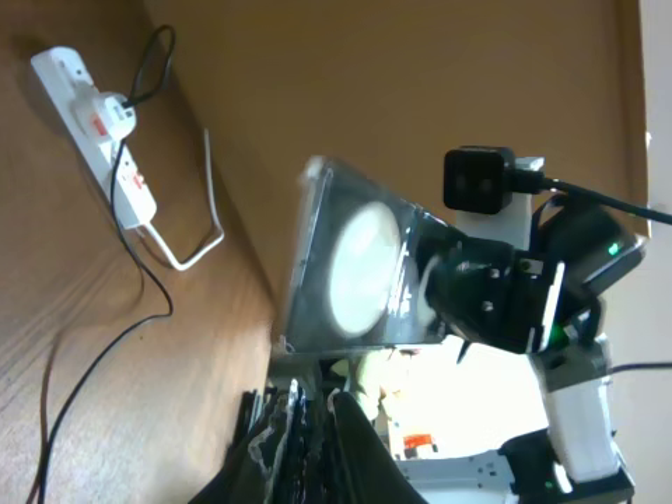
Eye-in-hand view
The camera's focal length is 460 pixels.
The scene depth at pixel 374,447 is 69 mm.
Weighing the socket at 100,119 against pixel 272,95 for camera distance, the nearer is the socket at 100,119.
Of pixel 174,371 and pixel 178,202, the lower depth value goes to pixel 174,371.
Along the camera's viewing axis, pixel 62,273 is 418 mm out.
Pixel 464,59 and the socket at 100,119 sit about 623 mm from each other.
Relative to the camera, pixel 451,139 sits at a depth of 875 mm.
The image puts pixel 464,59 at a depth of 815 mm.
